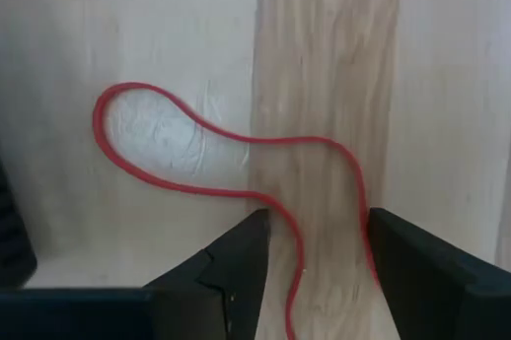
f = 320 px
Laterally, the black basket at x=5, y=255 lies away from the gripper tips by 0.10 meters to the left.
